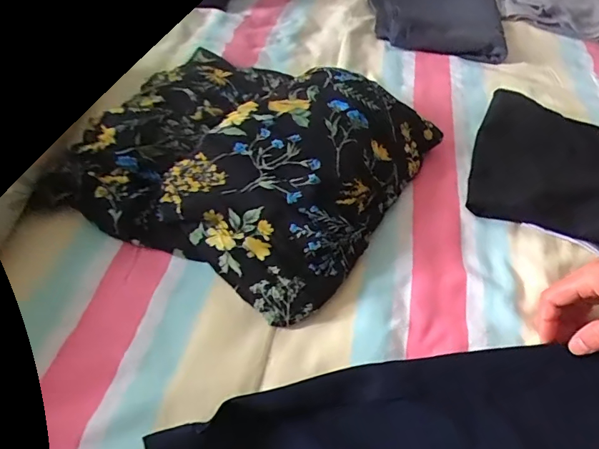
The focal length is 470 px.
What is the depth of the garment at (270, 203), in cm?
51.7
